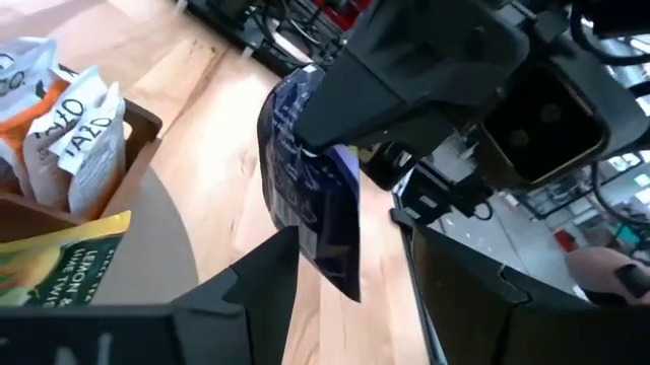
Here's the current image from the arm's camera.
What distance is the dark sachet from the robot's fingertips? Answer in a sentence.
Measured from the fingertips, the dark sachet is 0.026 meters away.
